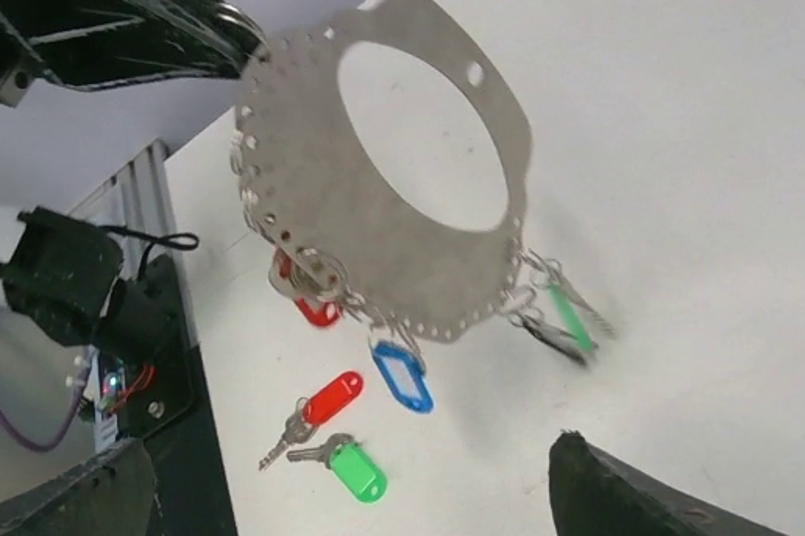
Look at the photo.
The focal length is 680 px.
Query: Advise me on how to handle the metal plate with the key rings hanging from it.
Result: Hold the plate steady by its rim and move it slowly so the hanging keys don't swing or snag.
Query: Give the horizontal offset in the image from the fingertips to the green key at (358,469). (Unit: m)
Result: 0.003 m right.
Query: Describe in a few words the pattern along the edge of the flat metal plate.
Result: A row of small holes
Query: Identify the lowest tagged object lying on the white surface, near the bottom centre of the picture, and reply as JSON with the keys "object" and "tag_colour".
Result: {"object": "key with a plastic tag", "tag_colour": "green"}
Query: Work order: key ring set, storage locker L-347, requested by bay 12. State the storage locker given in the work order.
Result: The storage locker is L-347.
